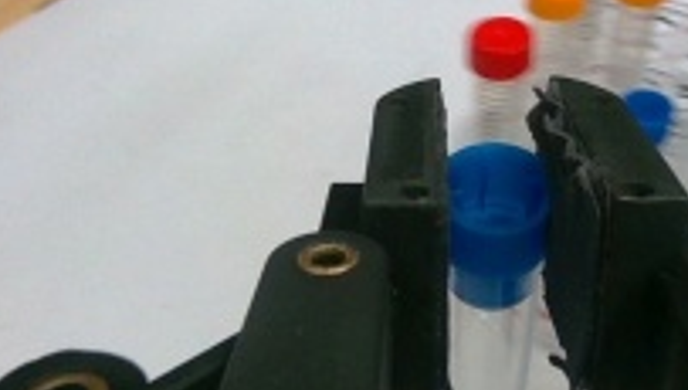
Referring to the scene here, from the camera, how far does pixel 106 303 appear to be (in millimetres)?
320

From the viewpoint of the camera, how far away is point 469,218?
9.0 cm

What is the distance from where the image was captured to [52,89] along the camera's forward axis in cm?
42.6

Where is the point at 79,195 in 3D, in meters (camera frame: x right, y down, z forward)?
(-0.124, -0.001, 0.366)

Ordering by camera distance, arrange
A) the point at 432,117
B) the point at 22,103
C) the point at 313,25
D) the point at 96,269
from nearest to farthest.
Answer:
the point at 432,117 < the point at 96,269 < the point at 22,103 < the point at 313,25

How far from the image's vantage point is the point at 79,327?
1.027ft

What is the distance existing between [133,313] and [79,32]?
227 mm

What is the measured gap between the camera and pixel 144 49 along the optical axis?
44.9cm

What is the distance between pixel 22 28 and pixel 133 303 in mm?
242

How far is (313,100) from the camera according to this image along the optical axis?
40.4 centimetres

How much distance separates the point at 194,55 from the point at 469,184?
1.220ft

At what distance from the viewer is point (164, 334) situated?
307 millimetres

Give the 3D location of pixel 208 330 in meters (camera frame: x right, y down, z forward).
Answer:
(-0.053, 0.053, 0.307)

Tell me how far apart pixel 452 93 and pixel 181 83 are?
6.02 inches

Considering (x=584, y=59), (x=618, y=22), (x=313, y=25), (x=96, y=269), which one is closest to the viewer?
(x=618, y=22)

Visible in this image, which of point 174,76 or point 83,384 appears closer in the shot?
point 83,384

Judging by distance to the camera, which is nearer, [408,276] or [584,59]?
[408,276]

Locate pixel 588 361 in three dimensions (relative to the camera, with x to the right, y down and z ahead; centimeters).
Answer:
(2.6, 1.8, 7.8)

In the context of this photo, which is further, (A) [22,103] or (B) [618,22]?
(A) [22,103]

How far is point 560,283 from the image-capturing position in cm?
8.6

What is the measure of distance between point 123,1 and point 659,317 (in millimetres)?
471

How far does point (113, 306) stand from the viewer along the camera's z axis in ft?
1.046
